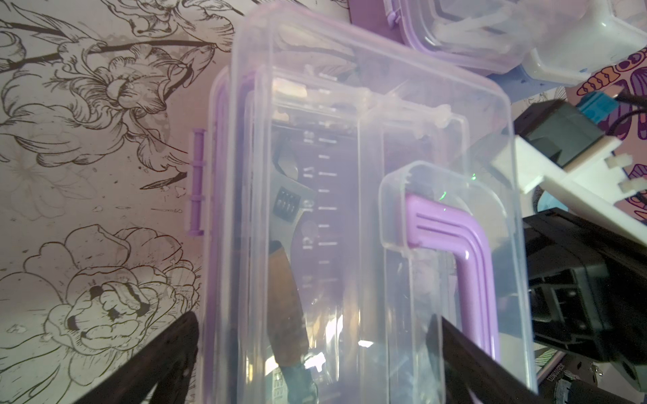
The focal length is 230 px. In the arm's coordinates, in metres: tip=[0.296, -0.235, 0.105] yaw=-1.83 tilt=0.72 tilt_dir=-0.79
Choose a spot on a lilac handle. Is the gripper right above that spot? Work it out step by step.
Lilac handle: at (441, 228)
Where the gripper would land: (264, 280)
Error right in the image ≈ 0.044 m
Error up in the image ≈ 0.038 m
Image right, in the arm's axes = (cos(yaw), sin(yaw)) = (cos(-1.83), sin(-1.83)) = (-0.256, -0.967)
Image up, in the arm's axes = (-sin(yaw), cos(yaw)) = (0.967, -0.256)
Move = error right · image right + error up · image up = 0.044 · (-0.256, -0.967) + 0.038 · (0.967, -0.256) = (0.025, -0.052) m
New position = tip + move = (0.296, -0.235) + (0.025, -0.052) = (0.321, -0.287) m
Length of the move = √(0.025² + (-0.052)²) = 0.058 m
Lined up (within 0.02 m)? 0.058 ≥ 0.02, so no
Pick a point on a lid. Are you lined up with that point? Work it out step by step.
Lid: at (482, 34)
Where the gripper would land: (264, 280)
Error right in the image ≈ 0.152 m
Error up in the image ≈ 0.185 m
Image right, in the arm's axes = (cos(yaw), sin(yaw)) = (cos(-1.83), sin(-1.83)) = (-0.256, -0.967)
Image up, in the arm's axes = (-sin(yaw), cos(yaw)) = (0.967, -0.256)
Move = error right · image right + error up · image up = 0.152 · (-0.256, -0.967) + 0.185 · (0.967, -0.256) = (0.140, -0.194) m
New position = tip + move = (0.296, -0.235) + (0.140, -0.194) = (0.436, -0.429) m
Length of the move = √(0.140² + (-0.194)²) = 0.239 m
Lined up (within 0.02 m)? 0.239 ≥ 0.02, so no
